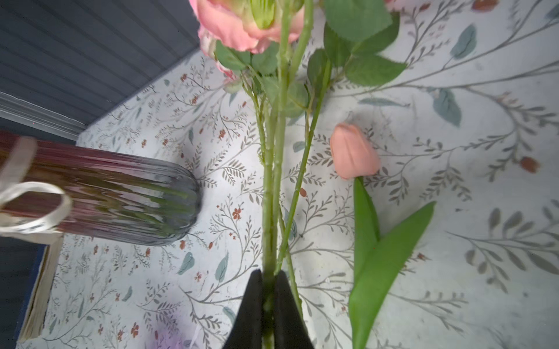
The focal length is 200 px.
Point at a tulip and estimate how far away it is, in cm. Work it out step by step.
Pixel: (354, 154)
Opposite edges: (349, 124), (359, 176)
Apparent size = √((359 - 349)² + (176 - 124)²) = 53 px
Physical size ≈ 4.0 cm
Depth = focal length × physical size / apparent size = 200 × 4.0 / 53 = 15.1 cm
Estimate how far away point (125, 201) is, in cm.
19.0
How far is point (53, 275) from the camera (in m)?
0.439
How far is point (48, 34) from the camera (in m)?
0.386
